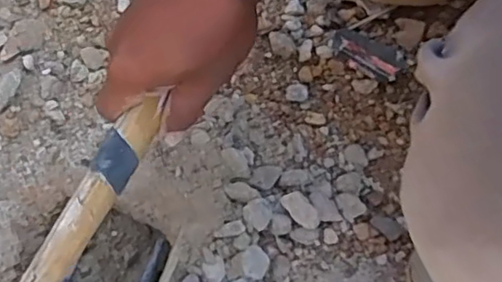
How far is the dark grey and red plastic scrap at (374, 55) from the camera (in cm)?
59.6
